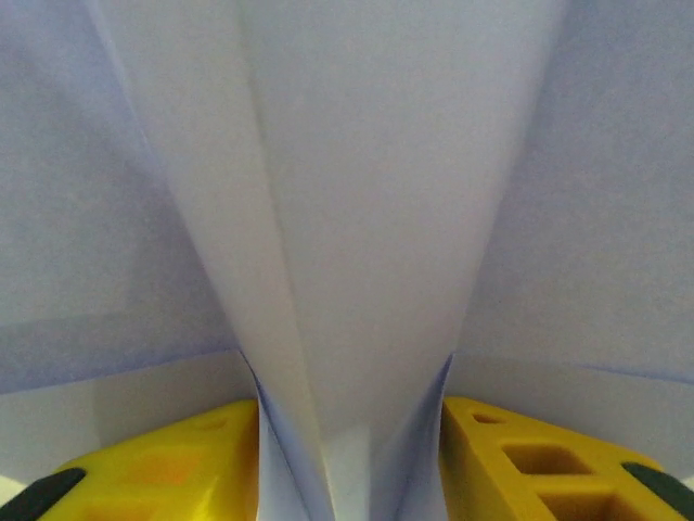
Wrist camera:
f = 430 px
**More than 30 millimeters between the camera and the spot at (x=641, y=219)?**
Yep.

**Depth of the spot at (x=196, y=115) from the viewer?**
Approximately 61 millimeters.

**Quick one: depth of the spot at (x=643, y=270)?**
Approximately 75 millimeters.

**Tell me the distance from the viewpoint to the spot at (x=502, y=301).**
Approximately 81 millimeters.

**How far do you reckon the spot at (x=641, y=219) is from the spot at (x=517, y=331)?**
Approximately 29 millimeters.

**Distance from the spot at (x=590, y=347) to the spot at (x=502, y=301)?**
Approximately 19 millimeters.

